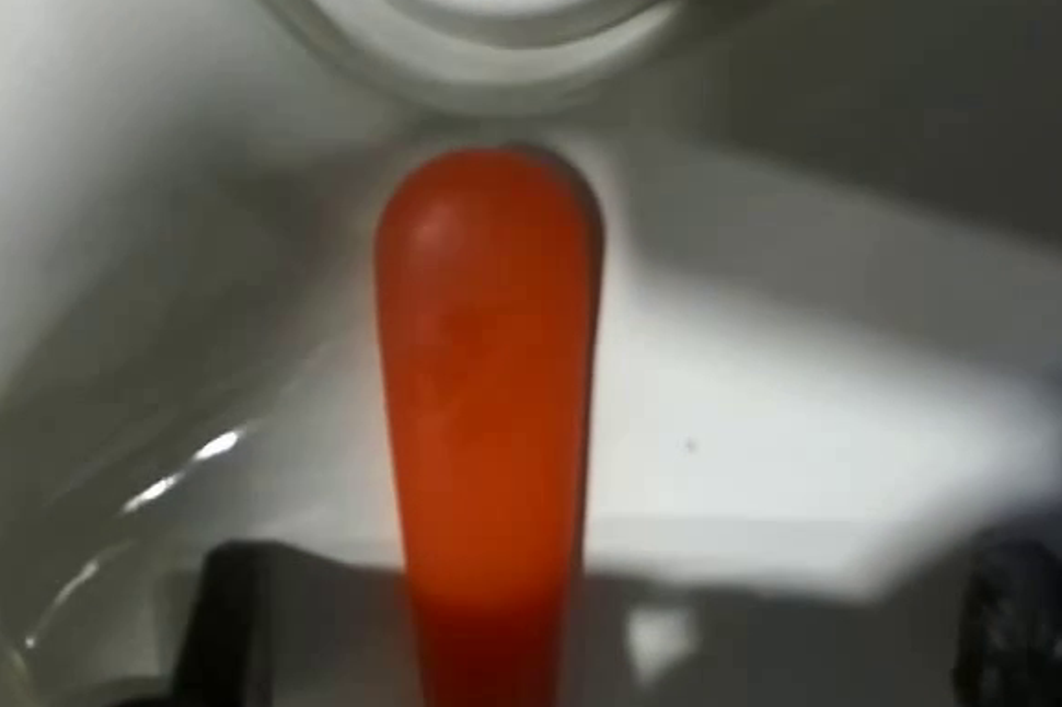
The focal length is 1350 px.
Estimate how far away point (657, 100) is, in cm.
15.0
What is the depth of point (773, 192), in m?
0.151
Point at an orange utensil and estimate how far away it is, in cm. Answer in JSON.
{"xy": [484, 435], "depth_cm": 15.3}
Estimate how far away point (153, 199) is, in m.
0.158
